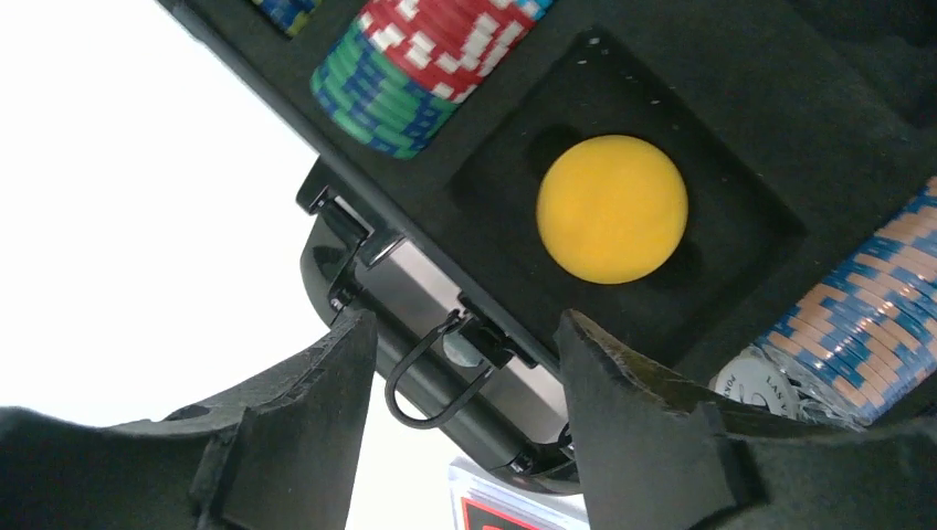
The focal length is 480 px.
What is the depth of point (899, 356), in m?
0.13
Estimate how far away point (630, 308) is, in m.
0.16
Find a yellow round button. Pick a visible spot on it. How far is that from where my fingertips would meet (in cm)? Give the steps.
Where the fingertips would meet: at (467, 319), depth ≈ 14.9 cm
Yellow round button: at (613, 207), depth ≈ 15.4 cm
Ahead = object depth - fingertip depth = 15.4 - 14.9 = 0.5 cm
Right of the fingertips ≈ 4.7 cm
Down from the fingertips ≈ -3.6 cm
Distance = √(ahead² + right² + down²) = √(0.5² + 4.7² + (-3.6)²) = 5.9 cm
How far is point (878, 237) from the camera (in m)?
0.14
